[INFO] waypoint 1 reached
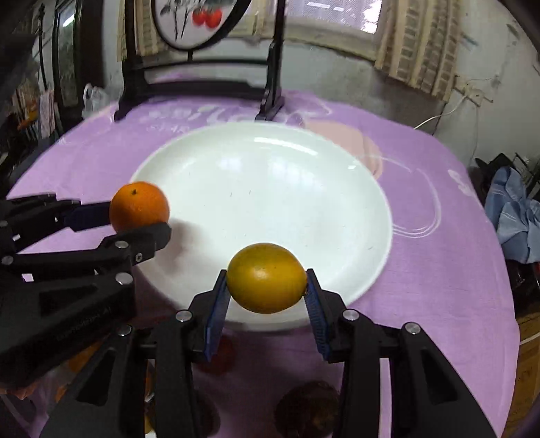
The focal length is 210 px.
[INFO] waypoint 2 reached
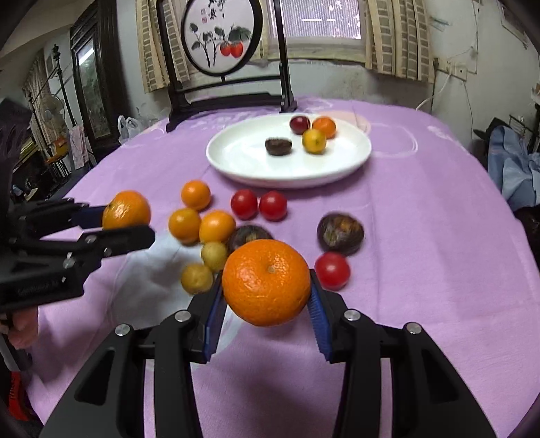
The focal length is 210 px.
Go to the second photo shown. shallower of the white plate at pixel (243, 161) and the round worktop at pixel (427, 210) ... the round worktop
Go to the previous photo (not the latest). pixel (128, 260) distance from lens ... 8 cm
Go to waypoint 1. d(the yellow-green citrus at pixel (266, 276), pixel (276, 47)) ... 34 cm
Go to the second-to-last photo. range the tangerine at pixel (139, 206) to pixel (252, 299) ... 8 cm
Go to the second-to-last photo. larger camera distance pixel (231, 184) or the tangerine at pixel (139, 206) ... pixel (231, 184)
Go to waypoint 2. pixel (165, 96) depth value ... 117 cm
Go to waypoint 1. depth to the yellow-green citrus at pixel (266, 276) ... 10 cm
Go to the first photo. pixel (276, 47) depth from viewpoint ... 26 cm
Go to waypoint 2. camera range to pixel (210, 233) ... 19 cm
